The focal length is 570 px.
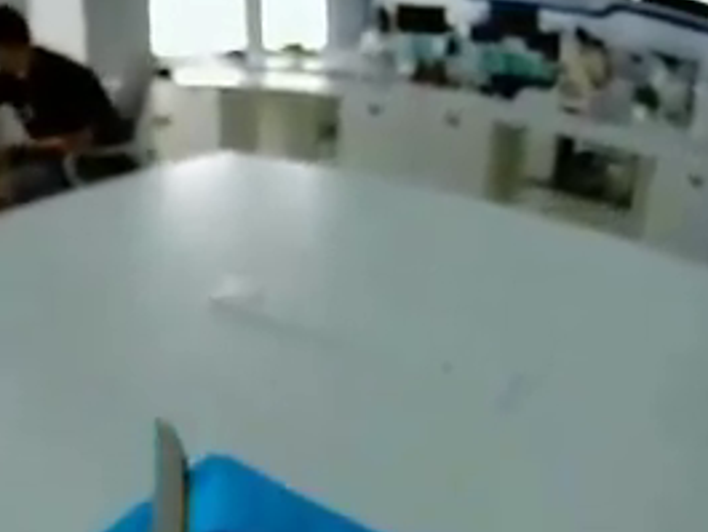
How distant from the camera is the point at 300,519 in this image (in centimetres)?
24.9

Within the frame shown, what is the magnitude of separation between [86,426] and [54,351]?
10.9 cm

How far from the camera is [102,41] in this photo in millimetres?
3339

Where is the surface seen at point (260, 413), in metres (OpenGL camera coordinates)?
(-0.064, -0.104, -0.390)

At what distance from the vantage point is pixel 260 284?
1.912ft

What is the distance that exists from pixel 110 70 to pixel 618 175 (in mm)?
3843

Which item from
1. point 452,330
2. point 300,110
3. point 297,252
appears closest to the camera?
point 452,330

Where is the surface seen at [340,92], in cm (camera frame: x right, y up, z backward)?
(-3.2, 82.7, -265.8)

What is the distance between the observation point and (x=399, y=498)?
12.94 inches

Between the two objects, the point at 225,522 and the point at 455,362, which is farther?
the point at 455,362

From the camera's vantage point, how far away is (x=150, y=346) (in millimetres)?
450

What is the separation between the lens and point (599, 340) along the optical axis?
1.808 ft

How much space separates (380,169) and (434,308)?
2.10 metres

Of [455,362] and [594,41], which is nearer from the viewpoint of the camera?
[455,362]

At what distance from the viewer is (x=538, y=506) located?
0.33 m

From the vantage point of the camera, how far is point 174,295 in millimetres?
541

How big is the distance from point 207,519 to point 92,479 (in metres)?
0.09

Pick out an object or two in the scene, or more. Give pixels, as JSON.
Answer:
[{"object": "tweezers", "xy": [169, 501]}]
